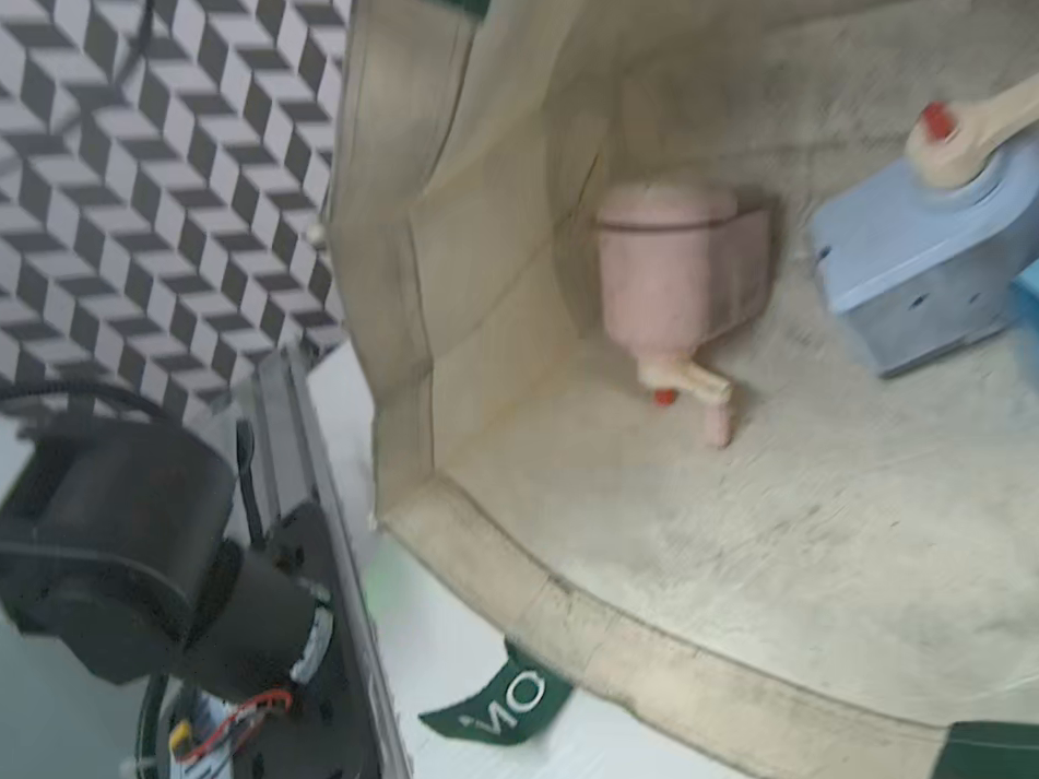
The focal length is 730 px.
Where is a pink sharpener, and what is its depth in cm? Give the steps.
Location: (679, 268)
Edges: (598, 292), (749, 322)
Span in the image = sqrt((749 - 598)^2 + (322 - 292)^2) = 154 px
Real span: about 7.3 cm
Distance from the camera = focal length * real span / span in the image = 730 * 7.3 / 154 = 34.6 cm
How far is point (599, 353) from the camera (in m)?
0.395
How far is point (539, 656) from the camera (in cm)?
30.6
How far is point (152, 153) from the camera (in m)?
0.506
